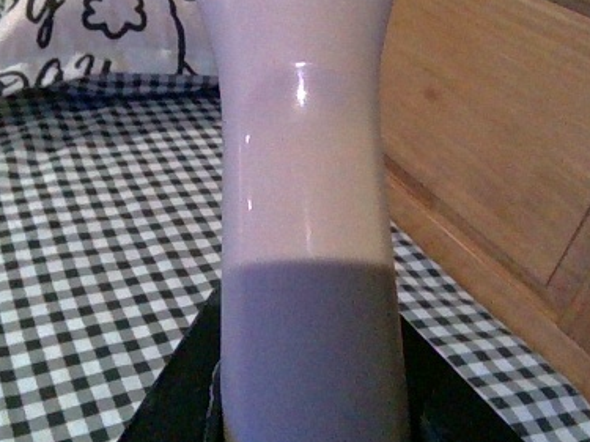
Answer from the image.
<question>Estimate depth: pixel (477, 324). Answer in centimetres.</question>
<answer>55.9 cm.</answer>
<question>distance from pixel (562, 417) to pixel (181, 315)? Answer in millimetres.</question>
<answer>That's roughly 293 mm.</answer>
